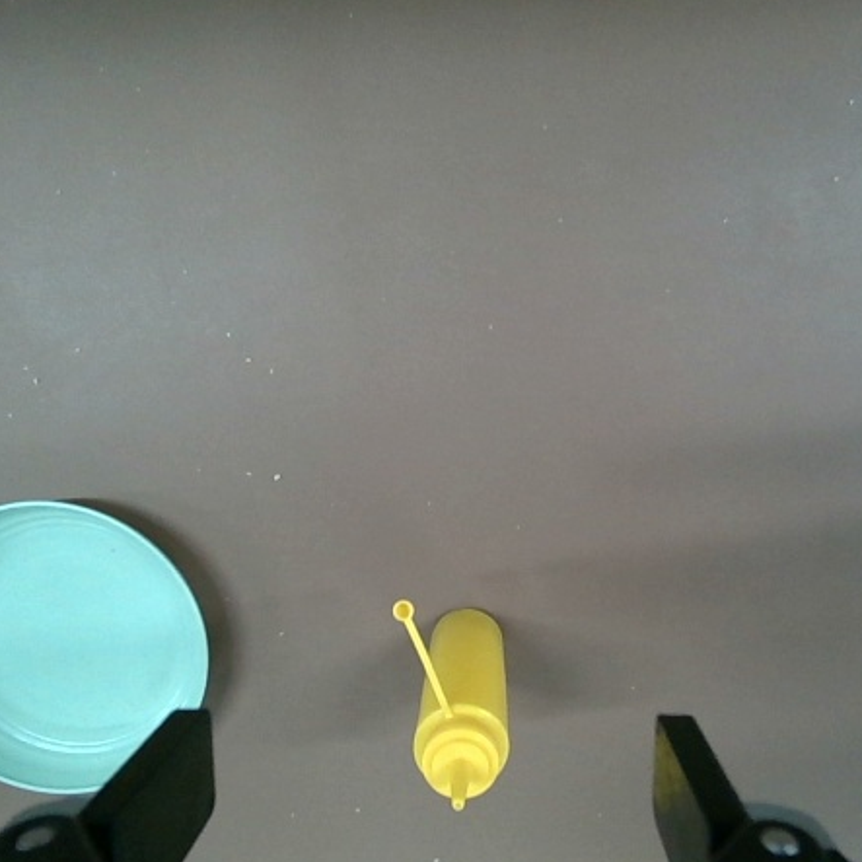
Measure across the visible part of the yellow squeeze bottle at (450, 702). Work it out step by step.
Real size ≈ 4.8 cm
Edges: (420, 707), (507, 695)
Size in the image = √((507 - 420)² + (707 - 695)²) = 88 px
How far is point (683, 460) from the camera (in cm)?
48.7
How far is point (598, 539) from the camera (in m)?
0.49
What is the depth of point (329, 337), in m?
0.48
